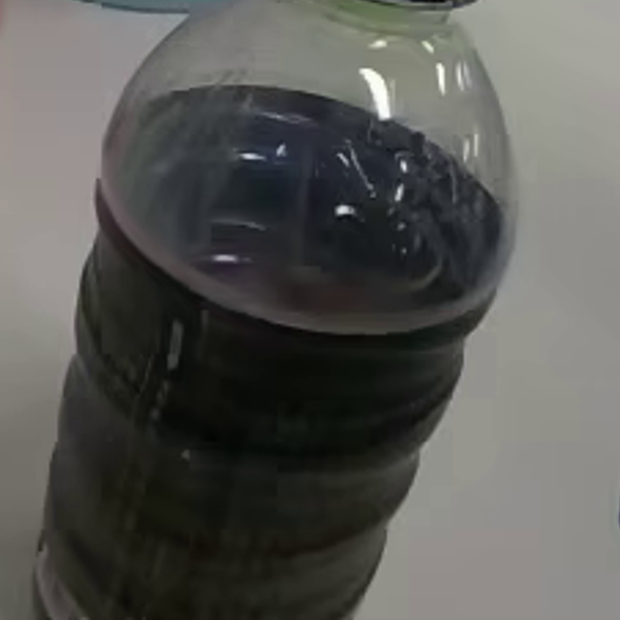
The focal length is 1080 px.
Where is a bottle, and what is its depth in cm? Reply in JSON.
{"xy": [281, 330], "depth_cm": 15.4}
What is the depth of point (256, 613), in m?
0.193
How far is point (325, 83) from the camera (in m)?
0.153
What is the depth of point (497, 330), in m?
0.355
